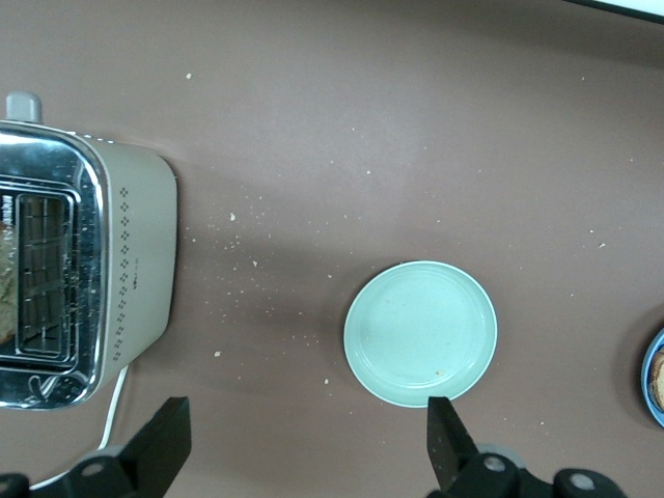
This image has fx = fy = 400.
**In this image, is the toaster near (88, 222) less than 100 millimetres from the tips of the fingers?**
no

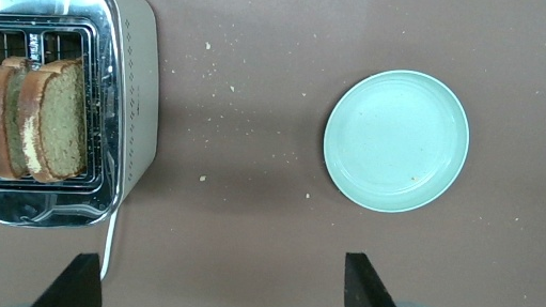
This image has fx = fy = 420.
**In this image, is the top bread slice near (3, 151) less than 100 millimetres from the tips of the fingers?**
no

